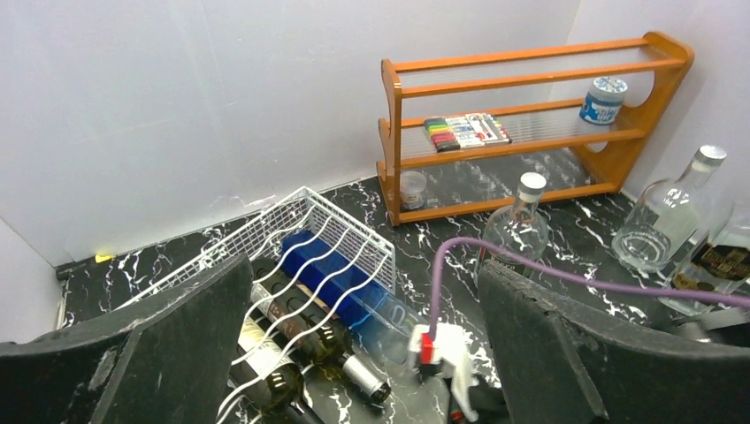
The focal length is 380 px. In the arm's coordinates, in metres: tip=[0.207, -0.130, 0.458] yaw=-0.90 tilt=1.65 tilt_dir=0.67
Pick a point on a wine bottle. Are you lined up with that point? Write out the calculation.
Wine bottle: pixel (274, 393)
Going straight down, the gripper lands: below the image
Error right in the image ≈ -0.127 m
Error up in the image ≈ 0.088 m
Image right, in the arm's axes = (cos(yaw), sin(yaw)) = (cos(-0.90), sin(-0.90)) = (0.622, -0.783)
Image up, in the arm's axes = (-sin(yaw), cos(yaw)) = (0.783, 0.622)
Move = error right × image right + error up × image up = -0.127 × (0.622, -0.783) + 0.088 × (0.783, 0.622) = (-0.010, 0.154) m
Goal = tip + move = (0.207, -0.130) + (-0.010, 0.154) = (0.197, 0.024) m
Distance to move = √((-0.010)² + 0.154²) = 0.154 m
Lined up (within 0.02 m)? 0.154 ≥ 0.02, so no
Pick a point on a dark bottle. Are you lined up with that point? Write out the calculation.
Dark bottle: pixel (324, 344)
Going straight down, the gripper lands: below the image
Error right in the image ≈ -0.068 m
Error up in the image ≈ 0.155 m
Image right, in the arm's axes = (cos(yaw), sin(yaw)) = (cos(-0.90), sin(-0.90)) = (0.622, -0.783)
Image up, in the arm's axes = (-sin(yaw), cos(yaw)) = (0.783, 0.622)
Move = error right × image right + error up × image up = -0.068 × (0.622, -0.783) + 0.155 × (0.783, 0.622) = (0.079, 0.150) m
Goal = tip + move = (0.207, -0.130) + (0.079, 0.150) = (0.286, 0.020) m
Distance to move = √(0.079² + 0.150²) = 0.170 m
Lined up (within 0.02 m)? 0.170 ≥ 0.02, so no
